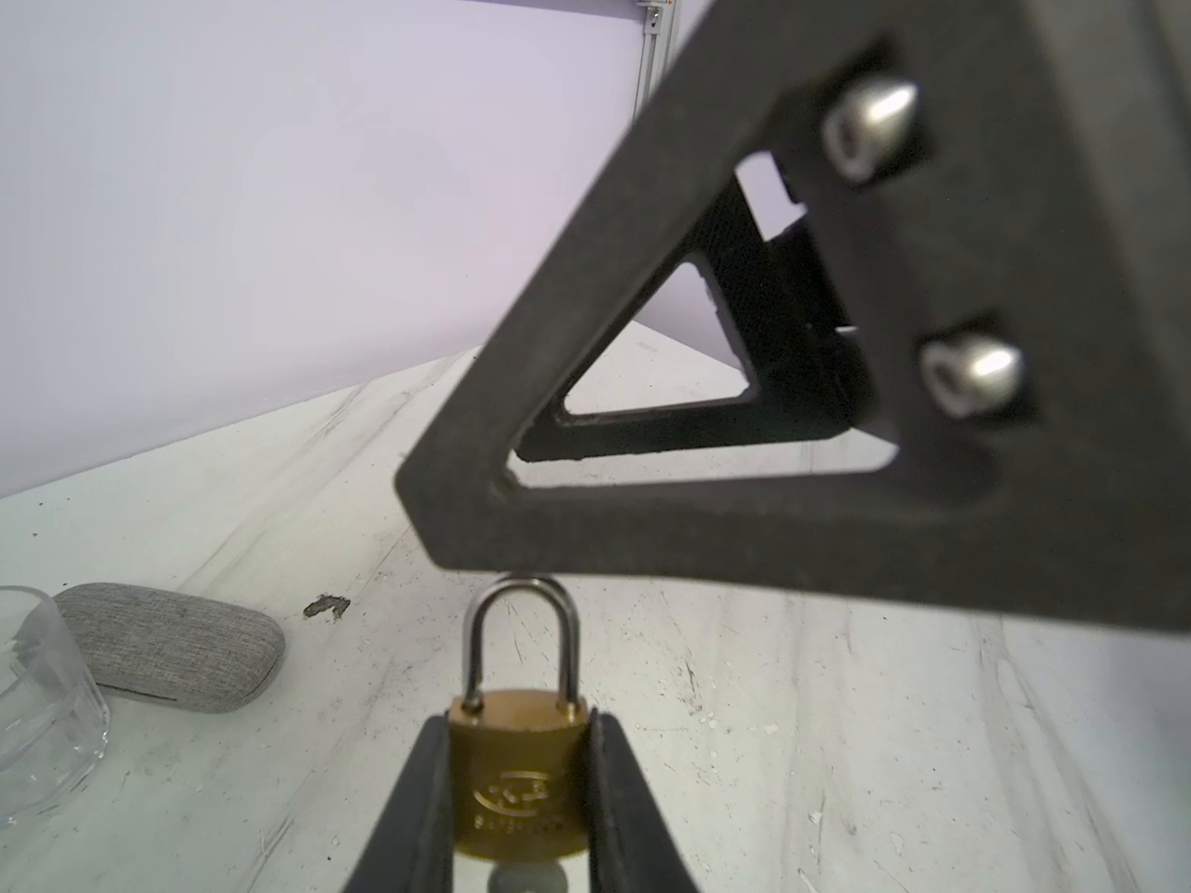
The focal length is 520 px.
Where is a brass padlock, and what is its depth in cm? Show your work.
Location: (518, 734)
Endpoints: (447, 718), (588, 718)
Span in pixels = 588 - 447 = 141 px
Actual span: about 2.3 cm
Depth = focal length * actual span / span in pixels = 520 * 2.3 / 141 = 8.5 cm
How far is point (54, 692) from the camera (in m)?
0.254
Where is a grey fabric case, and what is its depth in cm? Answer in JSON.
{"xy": [170, 647], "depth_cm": 30.7}
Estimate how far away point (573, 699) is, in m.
0.090
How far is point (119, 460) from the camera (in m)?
0.517
